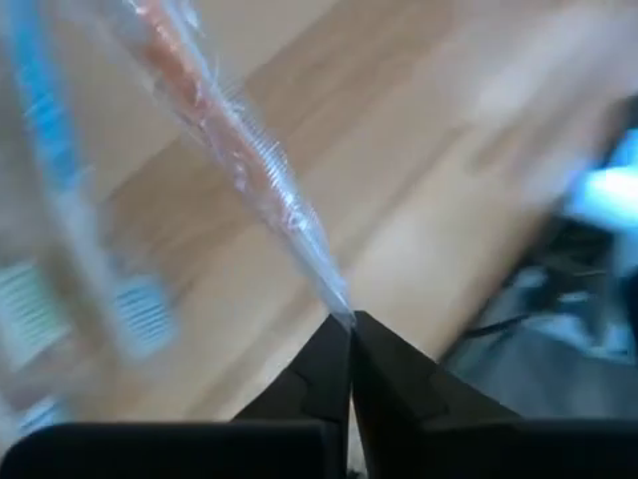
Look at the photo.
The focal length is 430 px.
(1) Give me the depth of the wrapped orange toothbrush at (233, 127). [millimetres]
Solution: Approximately 153 mm.
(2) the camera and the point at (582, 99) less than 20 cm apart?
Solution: No.
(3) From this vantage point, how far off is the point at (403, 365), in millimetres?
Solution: Approximately 74 mm.
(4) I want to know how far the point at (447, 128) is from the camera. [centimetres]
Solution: Approximately 22.7 cm.
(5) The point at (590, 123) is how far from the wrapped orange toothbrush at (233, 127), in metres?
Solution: Approximately 0.303 m.
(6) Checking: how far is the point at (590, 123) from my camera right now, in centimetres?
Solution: Approximately 33.2 cm.
